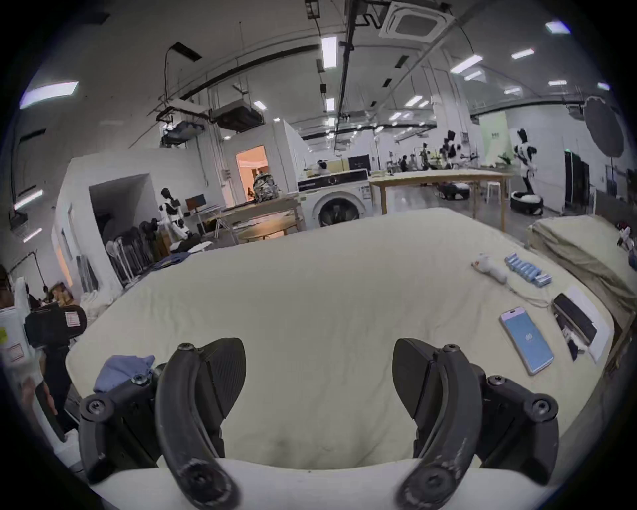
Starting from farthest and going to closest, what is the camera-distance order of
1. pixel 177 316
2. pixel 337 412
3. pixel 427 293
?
pixel 177 316 → pixel 427 293 → pixel 337 412

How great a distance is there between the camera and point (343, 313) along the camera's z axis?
410mm

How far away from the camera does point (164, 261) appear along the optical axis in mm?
1052

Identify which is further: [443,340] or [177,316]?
[177,316]

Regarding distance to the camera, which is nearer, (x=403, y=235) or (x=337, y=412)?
(x=337, y=412)

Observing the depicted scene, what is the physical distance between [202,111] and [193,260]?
494.8cm

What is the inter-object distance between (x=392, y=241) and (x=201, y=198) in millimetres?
6110

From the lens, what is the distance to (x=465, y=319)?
289 millimetres

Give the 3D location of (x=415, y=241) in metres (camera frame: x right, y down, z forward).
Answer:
(0.369, -0.050, 0.653)

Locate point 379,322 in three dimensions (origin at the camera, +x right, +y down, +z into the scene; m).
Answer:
(0.126, 0.138, 0.362)

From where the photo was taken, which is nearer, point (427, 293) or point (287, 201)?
point (427, 293)

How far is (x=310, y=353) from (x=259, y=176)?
1.778 meters

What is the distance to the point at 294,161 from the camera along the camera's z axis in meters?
6.137

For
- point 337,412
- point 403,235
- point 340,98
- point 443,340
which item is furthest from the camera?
point 340,98

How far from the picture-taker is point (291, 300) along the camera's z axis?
49.8 centimetres

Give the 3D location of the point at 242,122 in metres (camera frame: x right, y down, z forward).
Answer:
(-2.378, -4.128, 4.632)

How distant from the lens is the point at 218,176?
537.5 centimetres

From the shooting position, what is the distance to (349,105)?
7.001 m

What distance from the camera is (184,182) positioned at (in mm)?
4726

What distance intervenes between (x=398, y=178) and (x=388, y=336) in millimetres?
1496

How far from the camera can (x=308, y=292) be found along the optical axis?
0.514m

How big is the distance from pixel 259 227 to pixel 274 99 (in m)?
8.574

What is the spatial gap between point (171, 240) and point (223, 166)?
124.06 inches
